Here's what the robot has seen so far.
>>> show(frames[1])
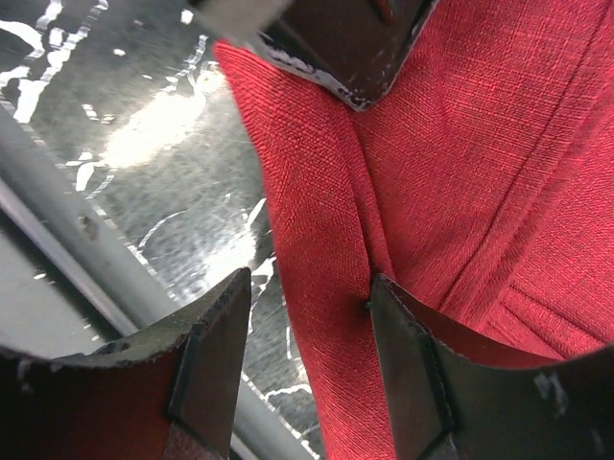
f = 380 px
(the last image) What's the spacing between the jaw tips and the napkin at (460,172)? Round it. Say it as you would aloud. seven centimetres
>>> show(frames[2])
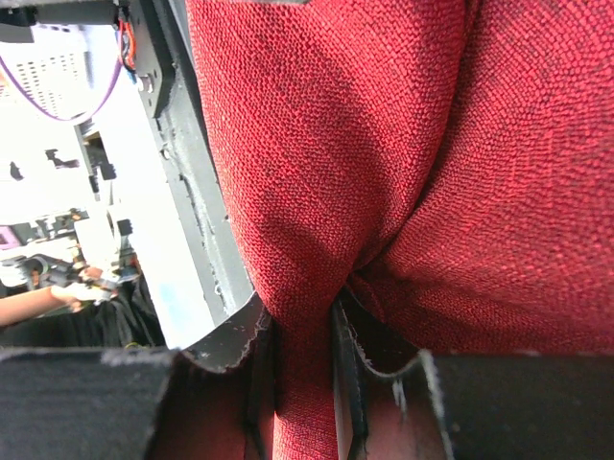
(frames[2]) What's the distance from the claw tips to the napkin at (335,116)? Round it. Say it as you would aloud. eight centimetres
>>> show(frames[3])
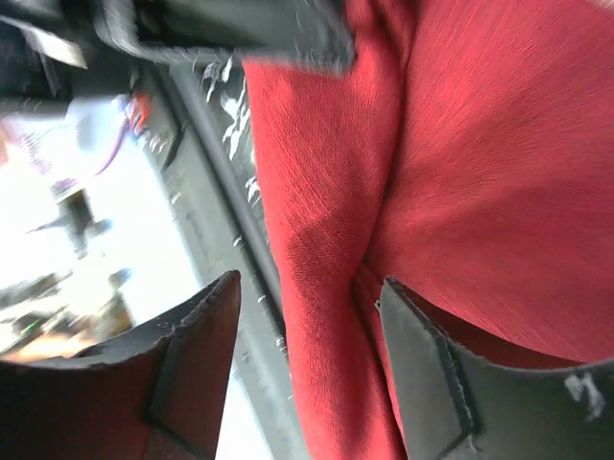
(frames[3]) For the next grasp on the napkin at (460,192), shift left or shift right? right
